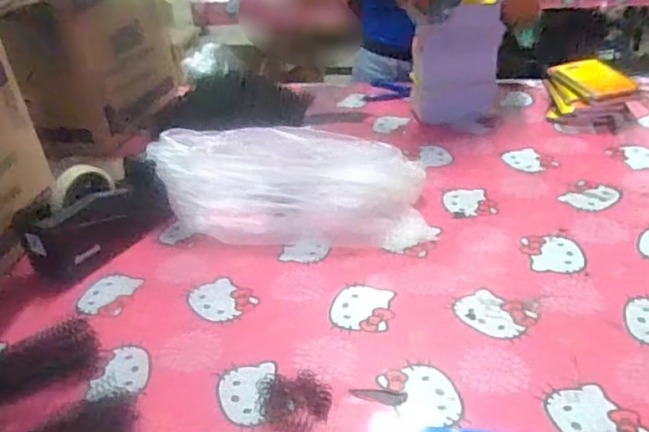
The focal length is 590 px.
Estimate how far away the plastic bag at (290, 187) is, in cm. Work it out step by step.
Opposite edges: (154, 169), (426, 176)
True span ≈ 40.6 cm
Span in the image = √((426 − 154)² + (176 − 169)²) = 272 px
Distance from the camera = focal length × true span ÷ span in the image = 590 × 40.6 ÷ 272 = 88.1 cm
